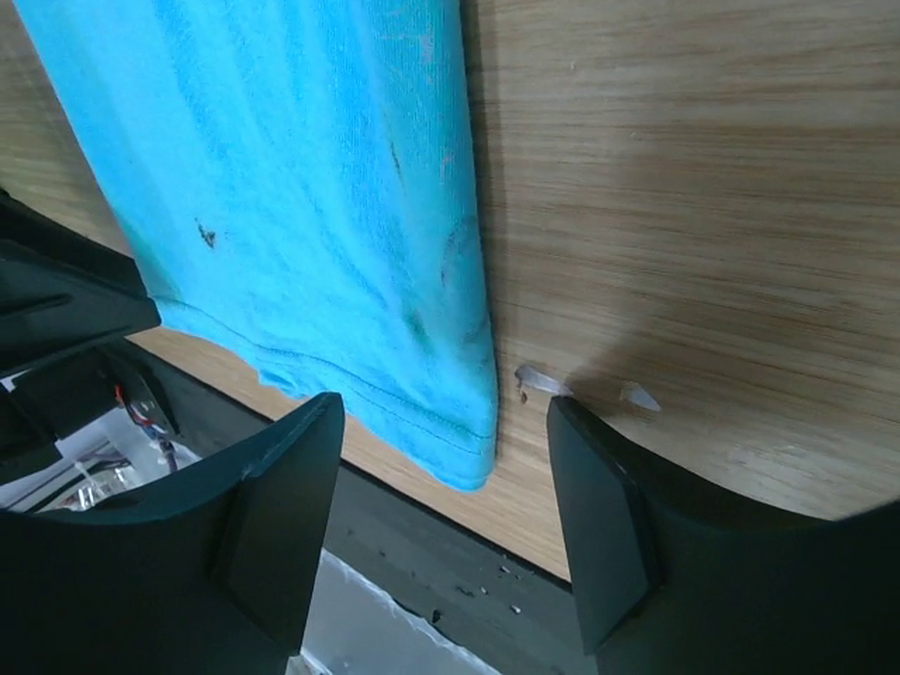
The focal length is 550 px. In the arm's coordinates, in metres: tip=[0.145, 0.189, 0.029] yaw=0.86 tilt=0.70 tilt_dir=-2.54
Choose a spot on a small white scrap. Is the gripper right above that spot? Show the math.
Small white scrap: pixel (633, 393)
Where the gripper would land: (469, 378)
Gap right in the image ≈ 0.043 m
Gap up in the image ≈ 0.016 m (measured in the arm's xy plane; from this camera angle, the point appears below the landing spot)
Image right, in the arm's axes = (cos(yaw), sin(yaw)) = (cos(0.86), sin(0.86)) = (0.652, 0.758)
Image up, in the arm's axes = (-sin(yaw), cos(yaw)) = (-0.758, 0.652)
Move = gap right * image right + gap up * image up = 0.043 * (0.652, 0.758) + 0.016 * (-0.758, 0.652) = (0.016, 0.043) m
Goal = tip + move = (0.145, 0.189) + (0.016, 0.043) = (0.161, 0.232) m
Length of the move = sqrt(0.016^2 + 0.043^2) = 0.046 m
Lined up (within 0.02 m)? 0.046 >= 0.02, so no
